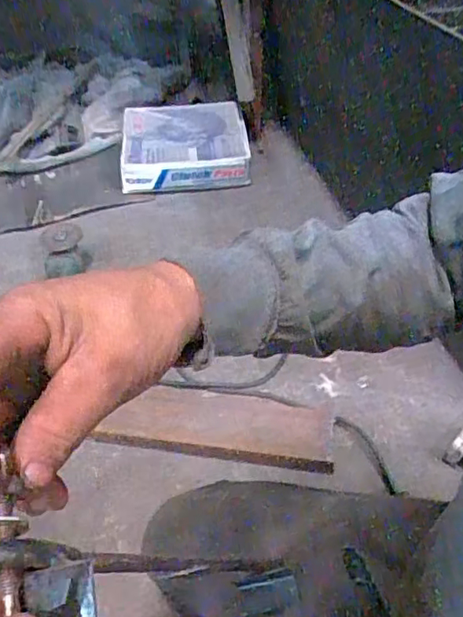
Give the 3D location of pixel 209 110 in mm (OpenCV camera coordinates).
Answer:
(-68, -608, 1738)

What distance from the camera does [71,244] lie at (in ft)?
4.096

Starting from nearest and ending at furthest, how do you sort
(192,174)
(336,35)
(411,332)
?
(411,332) < (336,35) < (192,174)

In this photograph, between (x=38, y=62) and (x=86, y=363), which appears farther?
(x=38, y=62)

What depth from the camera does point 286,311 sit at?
33.2cm

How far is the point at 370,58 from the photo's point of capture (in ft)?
3.366

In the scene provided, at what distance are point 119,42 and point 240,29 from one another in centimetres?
46.6

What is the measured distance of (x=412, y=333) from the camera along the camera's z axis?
1.332 ft

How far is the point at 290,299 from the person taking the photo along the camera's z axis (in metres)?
0.329

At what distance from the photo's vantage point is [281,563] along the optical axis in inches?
20.91

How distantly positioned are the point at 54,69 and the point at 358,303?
6.775 feet

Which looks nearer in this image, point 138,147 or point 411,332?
point 411,332

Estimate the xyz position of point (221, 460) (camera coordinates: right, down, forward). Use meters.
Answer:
(-0.017, 0.246, 0.903)

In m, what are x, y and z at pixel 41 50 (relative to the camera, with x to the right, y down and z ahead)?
(-0.651, -0.881, 1.919)

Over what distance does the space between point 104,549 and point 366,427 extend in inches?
18.01

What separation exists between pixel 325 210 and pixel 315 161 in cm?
30.0

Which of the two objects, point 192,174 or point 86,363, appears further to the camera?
point 192,174

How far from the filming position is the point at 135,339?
0.250 metres

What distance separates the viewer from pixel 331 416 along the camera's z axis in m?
0.939

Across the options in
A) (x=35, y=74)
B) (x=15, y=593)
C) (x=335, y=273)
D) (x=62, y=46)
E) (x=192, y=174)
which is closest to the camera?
(x=15, y=593)

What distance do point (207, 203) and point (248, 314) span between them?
120.5cm

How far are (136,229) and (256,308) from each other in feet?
3.824

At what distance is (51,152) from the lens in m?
1.660
